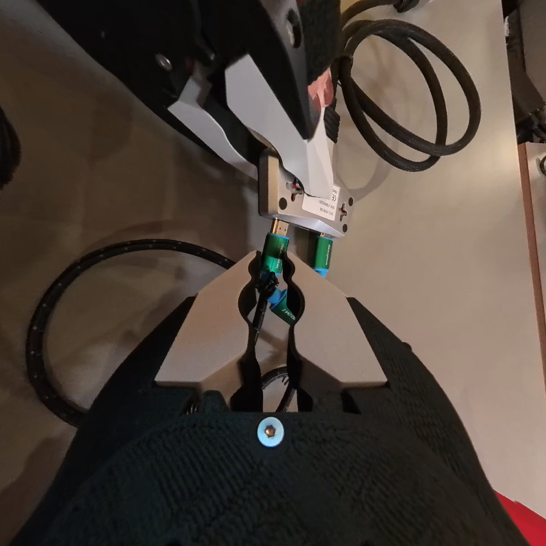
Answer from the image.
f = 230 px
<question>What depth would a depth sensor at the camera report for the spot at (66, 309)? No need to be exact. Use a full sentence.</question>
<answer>The spot at (66, 309) has a depth from the camera of 0.14 m.</answer>
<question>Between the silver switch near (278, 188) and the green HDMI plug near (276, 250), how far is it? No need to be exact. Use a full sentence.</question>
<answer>The silver switch near (278, 188) lies at a distance from the green HDMI plug near (276, 250) of about 0.04 m.</answer>
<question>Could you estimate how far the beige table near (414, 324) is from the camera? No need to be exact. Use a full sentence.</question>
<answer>The z-distance from the camera to the beige table near (414, 324) is 0.24 m.</answer>
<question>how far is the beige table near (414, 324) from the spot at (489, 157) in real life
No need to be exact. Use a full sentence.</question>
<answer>The distance from the spot at (489, 157) to the beige table near (414, 324) is 0.23 m.</answer>
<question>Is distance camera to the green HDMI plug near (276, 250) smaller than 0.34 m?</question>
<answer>Yep</answer>
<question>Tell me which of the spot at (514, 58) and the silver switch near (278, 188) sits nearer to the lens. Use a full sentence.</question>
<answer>Comparing the spot at (514, 58) and the silver switch near (278, 188), the smaller distance from the camera belongs to the silver switch near (278, 188).</answer>
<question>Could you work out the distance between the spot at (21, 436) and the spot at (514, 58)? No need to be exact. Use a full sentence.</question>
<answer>Measured in 3D, the distance from the spot at (21, 436) to the spot at (514, 58) is 0.67 m.</answer>
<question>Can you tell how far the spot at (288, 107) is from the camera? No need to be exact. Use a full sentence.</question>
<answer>The camera is separated from the spot at (288, 107) by 0.09 m.</answer>
